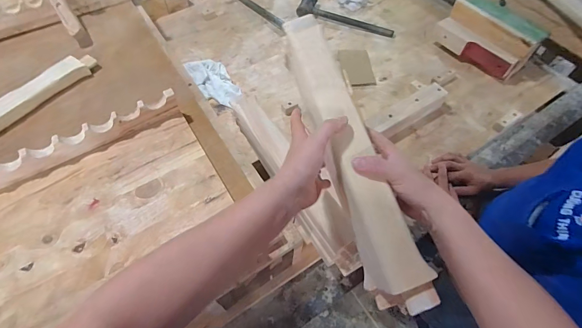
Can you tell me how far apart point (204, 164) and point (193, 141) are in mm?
57

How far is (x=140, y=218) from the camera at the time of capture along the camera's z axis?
51.6 centimetres

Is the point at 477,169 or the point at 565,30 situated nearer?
the point at 477,169

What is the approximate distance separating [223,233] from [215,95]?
636mm

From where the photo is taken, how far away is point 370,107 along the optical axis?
867 mm

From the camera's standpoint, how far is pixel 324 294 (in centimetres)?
63.9

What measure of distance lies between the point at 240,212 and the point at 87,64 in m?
0.63

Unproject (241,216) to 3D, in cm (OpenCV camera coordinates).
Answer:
(-5.0, 5.3, 32.0)

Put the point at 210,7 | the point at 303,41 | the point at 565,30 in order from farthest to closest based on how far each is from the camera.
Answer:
1. the point at 210,7
2. the point at 565,30
3. the point at 303,41

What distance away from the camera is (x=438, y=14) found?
1.06 metres

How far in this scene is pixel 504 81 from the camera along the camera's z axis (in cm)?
91.3

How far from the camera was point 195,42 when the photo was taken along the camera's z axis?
101.7 cm

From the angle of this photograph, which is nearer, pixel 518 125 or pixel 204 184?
pixel 204 184

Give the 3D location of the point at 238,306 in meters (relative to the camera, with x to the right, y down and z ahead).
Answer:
(-0.101, 0.269, 0.610)

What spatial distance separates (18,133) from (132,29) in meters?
0.37

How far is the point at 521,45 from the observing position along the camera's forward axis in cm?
83.4

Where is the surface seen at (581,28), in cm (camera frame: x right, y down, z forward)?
(73.8, -34.5, 80.5)

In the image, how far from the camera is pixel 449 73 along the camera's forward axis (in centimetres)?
89.7

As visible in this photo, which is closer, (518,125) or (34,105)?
(34,105)

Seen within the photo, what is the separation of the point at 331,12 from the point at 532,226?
913 millimetres

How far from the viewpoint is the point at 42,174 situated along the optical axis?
546mm

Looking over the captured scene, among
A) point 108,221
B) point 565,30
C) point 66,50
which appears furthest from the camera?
point 565,30

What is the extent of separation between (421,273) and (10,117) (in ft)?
2.60
